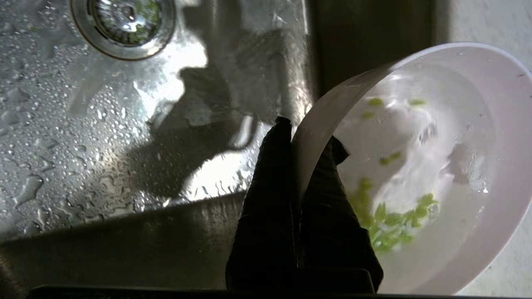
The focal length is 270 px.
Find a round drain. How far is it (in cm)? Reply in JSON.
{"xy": [126, 26], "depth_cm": 32.6}
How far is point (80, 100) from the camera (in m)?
0.334
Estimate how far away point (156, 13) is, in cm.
33.1
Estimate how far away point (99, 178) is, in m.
0.366
